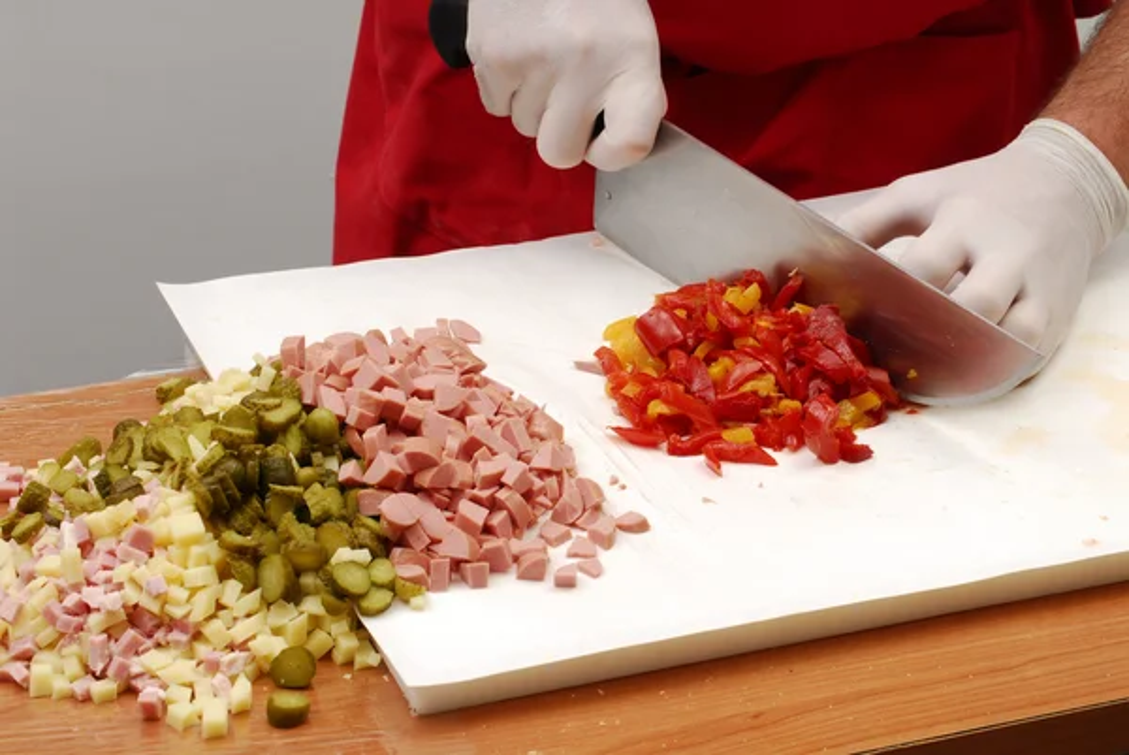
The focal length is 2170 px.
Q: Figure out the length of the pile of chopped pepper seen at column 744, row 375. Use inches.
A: 6.5 inches
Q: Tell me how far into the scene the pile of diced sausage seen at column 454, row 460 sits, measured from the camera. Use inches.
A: 42.4 inches
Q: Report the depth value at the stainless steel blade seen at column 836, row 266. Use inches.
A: 48.1 inches
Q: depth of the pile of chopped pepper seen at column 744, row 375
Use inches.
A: 46.3 inches
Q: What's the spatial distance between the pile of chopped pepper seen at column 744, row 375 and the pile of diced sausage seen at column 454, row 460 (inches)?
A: 7.3 inches
